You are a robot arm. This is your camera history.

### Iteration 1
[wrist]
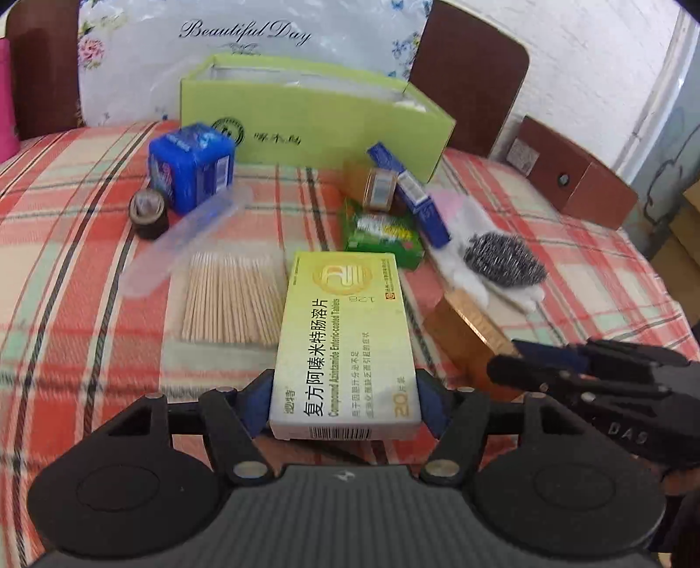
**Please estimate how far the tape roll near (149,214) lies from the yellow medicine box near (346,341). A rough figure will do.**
That's roughly 17 centimetres.

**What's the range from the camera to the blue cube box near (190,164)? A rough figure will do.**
20 centimetres.

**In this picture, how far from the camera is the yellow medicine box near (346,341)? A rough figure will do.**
16 centimetres or so.


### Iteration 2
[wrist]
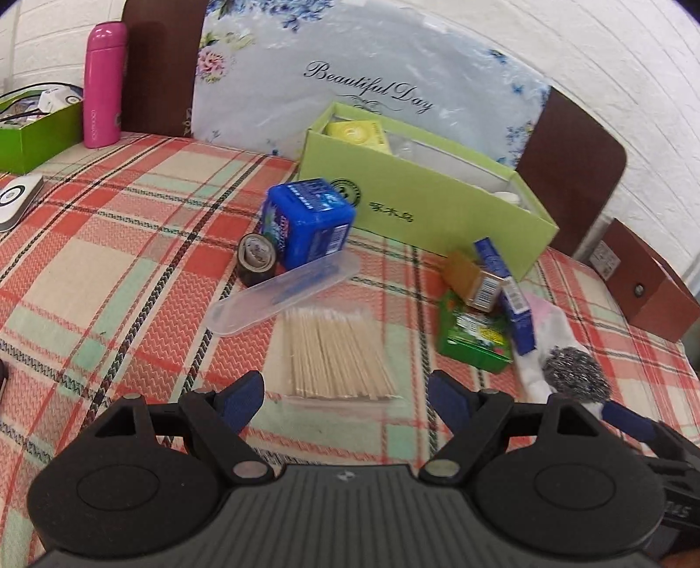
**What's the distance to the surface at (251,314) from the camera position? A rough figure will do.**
Approximately 22 centimetres.

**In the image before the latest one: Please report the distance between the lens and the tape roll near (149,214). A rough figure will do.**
20 centimetres or so.


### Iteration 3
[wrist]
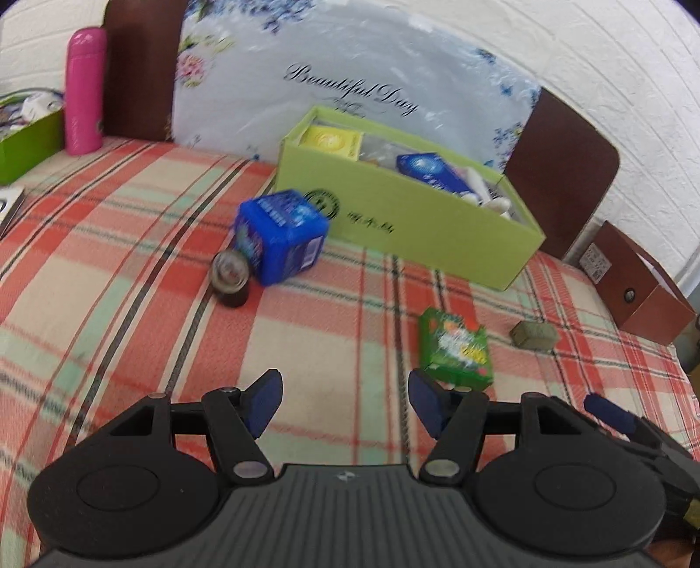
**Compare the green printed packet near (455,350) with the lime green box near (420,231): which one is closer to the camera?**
The closer one is the green printed packet.


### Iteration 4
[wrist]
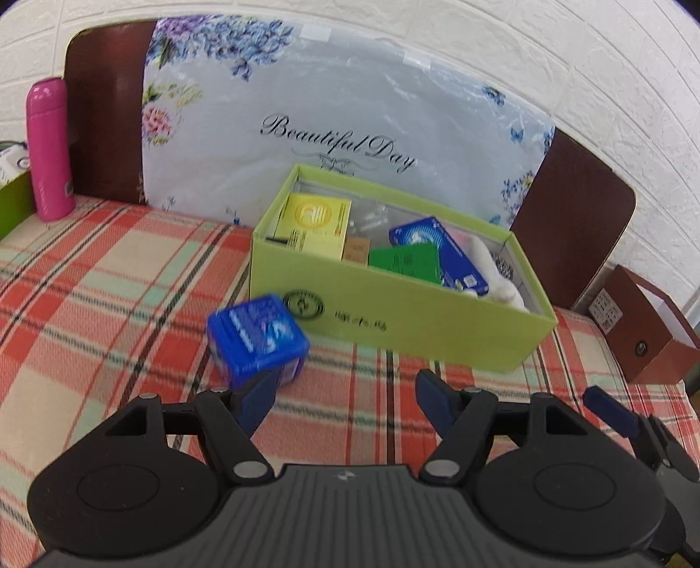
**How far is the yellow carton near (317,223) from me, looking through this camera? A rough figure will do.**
The yellow carton near (317,223) sits about 30 centimetres away.

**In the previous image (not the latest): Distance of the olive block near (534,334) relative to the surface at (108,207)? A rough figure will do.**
approx 46 centimetres


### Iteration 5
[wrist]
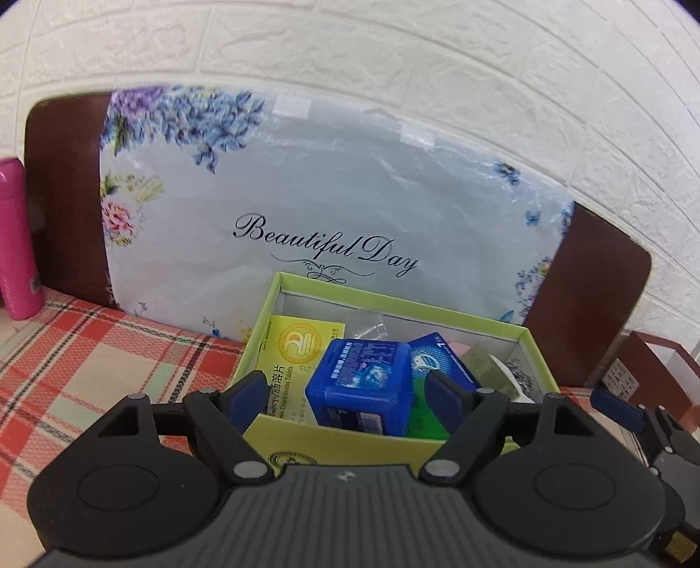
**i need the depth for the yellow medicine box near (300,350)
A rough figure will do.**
Approximately 25 centimetres.

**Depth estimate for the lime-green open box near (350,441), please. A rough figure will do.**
The depth is 18 centimetres.

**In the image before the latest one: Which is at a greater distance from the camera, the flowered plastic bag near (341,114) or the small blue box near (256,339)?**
The more distant is the flowered plastic bag.

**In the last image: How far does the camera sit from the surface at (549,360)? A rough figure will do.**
38 centimetres, roughly.

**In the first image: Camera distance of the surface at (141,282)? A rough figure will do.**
Roughly 18 centimetres from the viewpoint.

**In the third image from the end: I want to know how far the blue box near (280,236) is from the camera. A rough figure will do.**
23 centimetres from the camera.

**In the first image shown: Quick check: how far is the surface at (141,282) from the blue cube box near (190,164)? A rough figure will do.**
Looks like 9 centimetres.

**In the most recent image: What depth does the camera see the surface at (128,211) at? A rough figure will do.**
It's 26 centimetres away.

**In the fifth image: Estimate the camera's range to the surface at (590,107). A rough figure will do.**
I'd estimate 23 centimetres.

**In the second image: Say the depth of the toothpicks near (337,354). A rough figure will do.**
22 centimetres or so.

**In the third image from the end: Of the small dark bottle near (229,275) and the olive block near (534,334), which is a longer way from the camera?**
The olive block, it's more distant.

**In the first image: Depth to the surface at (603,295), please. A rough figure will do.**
I'd estimate 34 centimetres.

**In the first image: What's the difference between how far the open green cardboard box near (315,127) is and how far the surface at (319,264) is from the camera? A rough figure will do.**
Approximately 9 centimetres.

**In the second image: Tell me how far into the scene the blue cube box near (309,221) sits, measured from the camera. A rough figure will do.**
About 23 centimetres.

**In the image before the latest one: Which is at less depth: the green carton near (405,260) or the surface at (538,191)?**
The green carton near (405,260) is closest.

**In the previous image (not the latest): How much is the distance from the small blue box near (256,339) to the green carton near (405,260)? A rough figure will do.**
About 15 centimetres apart.

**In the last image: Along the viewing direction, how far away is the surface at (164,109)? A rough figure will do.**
That's 22 centimetres.

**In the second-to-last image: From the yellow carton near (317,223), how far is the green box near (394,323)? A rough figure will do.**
12 centimetres or so.

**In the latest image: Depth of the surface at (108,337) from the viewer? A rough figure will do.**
Estimated at 28 centimetres.

